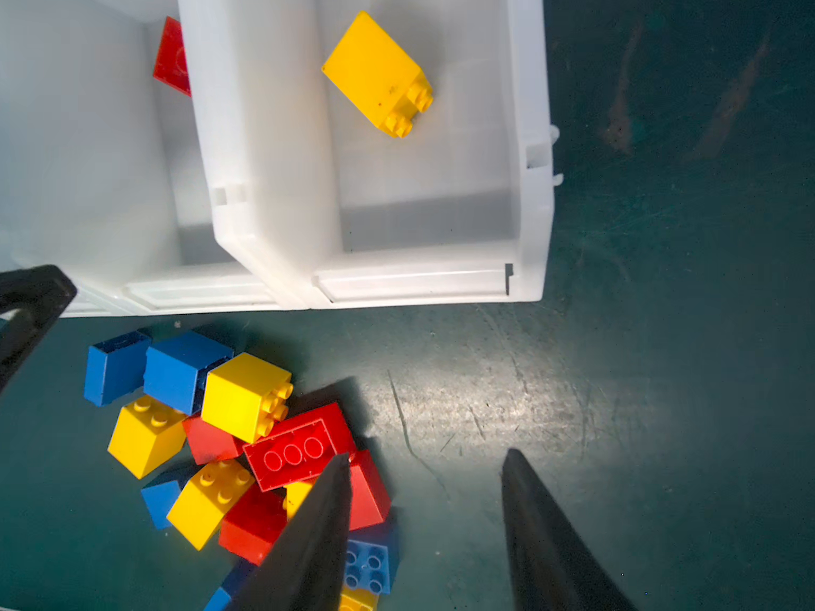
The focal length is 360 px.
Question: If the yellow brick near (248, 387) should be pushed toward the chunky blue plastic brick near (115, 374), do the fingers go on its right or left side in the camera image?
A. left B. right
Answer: B

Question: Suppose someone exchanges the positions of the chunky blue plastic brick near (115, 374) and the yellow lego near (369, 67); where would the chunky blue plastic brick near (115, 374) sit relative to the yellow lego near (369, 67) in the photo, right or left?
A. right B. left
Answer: A

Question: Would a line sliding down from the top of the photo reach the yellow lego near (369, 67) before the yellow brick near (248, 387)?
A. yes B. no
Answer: A

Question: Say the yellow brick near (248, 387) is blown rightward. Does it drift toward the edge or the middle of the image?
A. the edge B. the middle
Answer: B

